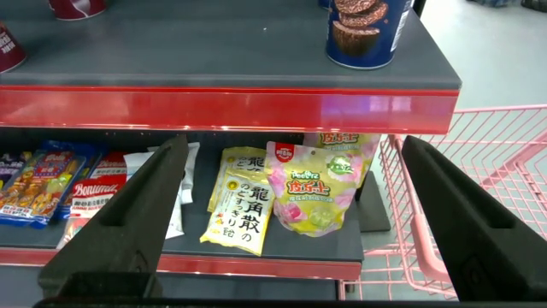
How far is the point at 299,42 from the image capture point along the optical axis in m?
0.291

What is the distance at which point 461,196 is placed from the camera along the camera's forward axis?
91 millimetres

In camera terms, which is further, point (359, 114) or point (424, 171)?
point (359, 114)

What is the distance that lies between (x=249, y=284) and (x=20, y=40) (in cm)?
80.5

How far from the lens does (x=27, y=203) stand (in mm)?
614

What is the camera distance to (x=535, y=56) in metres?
2.076

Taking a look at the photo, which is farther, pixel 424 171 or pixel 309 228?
pixel 309 228

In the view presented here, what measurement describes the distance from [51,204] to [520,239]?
2.582 ft

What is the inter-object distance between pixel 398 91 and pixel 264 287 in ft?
2.567

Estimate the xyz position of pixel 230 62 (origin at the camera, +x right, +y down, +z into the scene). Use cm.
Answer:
(-4.1, -9.0, 26.4)

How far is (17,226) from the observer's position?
61.4cm

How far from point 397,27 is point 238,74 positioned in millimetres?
144

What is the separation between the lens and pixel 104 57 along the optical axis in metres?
0.277

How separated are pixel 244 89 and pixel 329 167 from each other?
28.6cm

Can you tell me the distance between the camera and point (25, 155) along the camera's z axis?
0.715 m

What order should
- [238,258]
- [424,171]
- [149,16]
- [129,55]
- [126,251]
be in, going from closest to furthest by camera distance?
[126,251] < [424,171] < [129,55] < [149,16] < [238,258]

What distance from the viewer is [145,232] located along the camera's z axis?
0.085m

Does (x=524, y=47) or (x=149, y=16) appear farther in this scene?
(x=524, y=47)

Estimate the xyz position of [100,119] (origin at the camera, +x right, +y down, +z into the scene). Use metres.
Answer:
(-0.163, -0.035, 0.257)

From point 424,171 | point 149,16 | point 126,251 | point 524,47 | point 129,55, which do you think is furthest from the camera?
point 524,47

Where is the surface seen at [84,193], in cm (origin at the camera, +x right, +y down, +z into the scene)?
(-43.0, 8.5, 61.8)

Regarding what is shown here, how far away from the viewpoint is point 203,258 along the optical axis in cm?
56.4

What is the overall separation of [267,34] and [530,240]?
29.2 cm
